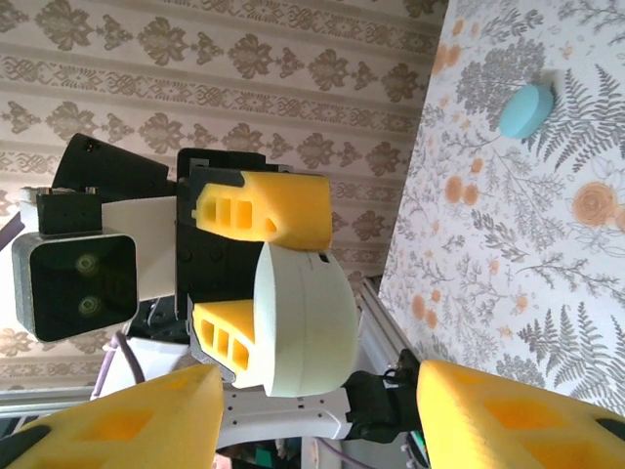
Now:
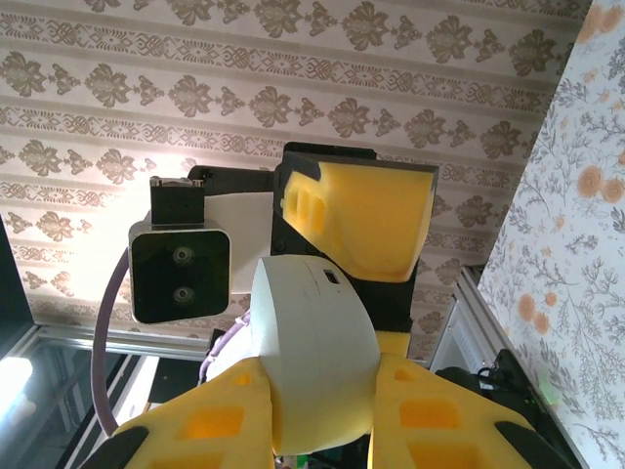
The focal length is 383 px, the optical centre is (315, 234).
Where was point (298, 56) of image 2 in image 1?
[187, 83]
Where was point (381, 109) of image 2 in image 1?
[273, 134]
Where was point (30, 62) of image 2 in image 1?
out of view
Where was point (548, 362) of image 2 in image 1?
[439, 353]
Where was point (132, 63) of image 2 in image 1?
[0, 88]
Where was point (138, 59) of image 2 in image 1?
[6, 83]
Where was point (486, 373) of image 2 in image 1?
[392, 374]
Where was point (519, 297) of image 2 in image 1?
[412, 299]
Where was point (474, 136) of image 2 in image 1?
[360, 156]
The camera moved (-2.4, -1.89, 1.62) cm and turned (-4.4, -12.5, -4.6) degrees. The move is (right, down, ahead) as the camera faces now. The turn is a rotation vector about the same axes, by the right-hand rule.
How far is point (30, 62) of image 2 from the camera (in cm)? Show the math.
Match in image 1: out of view, so can't triangulate
Estimated depth ≈ 61.3 cm
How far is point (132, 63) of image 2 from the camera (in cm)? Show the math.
Match in image 1: (0, 88)
Lens distortion: small
Without the rotation = (0, 88) rotated by (4.4, 12.5, 4.6) degrees = (125, 56)
Parallax in x = 125 - 132 = -7 px, too small to triangulate
Estimated depth ≈ 61.4 cm
